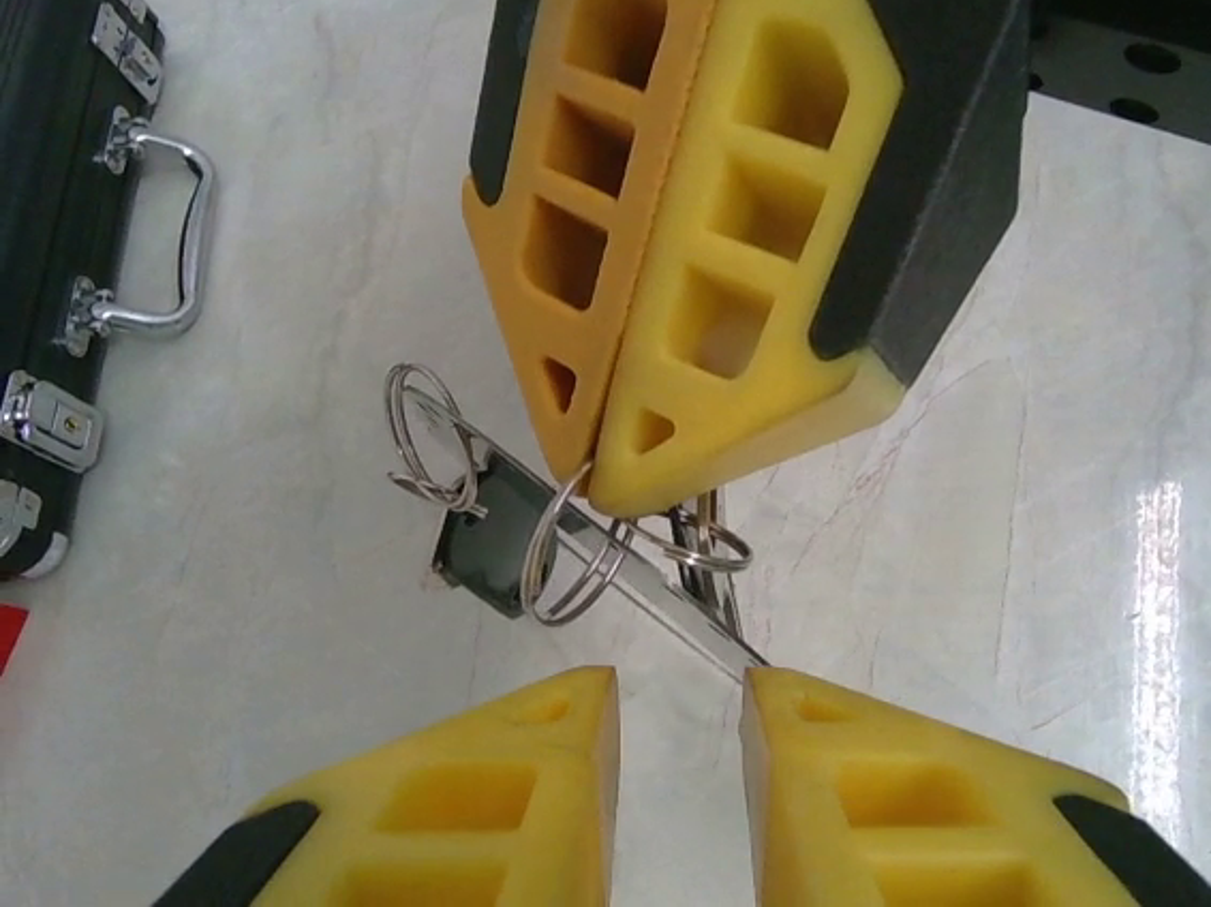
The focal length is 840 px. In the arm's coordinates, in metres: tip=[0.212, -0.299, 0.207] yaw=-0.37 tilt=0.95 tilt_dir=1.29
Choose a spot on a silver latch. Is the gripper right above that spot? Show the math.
Silver latch: at (46, 420)
Where the gripper would land: (756, 793)
Offset right in the image ≈ -0.251 m
Offset up in the image ≈ 0.125 m
Image right, in the arm's axes = (cos(yaw), sin(yaw)) = (cos(-0.37), sin(-0.37)) = (0.932, -0.362)
Image up, in the arm's axes = (-sin(yaw), cos(yaw)) = (0.362, 0.932)
Move = offset right * image right + offset up * image up = -0.251 * (0.932, -0.362) + 0.125 * (0.362, 0.932) = (-0.189, 0.207) m
New position = tip + move = (0.212, -0.299) + (-0.189, 0.207) = (0.023, -0.092) m
Length of the move = sqrt((-0.189)^2 + 0.207^2) = 0.280 m
Lined up (within 0.02 m)? 0.280 >= 0.02, so no
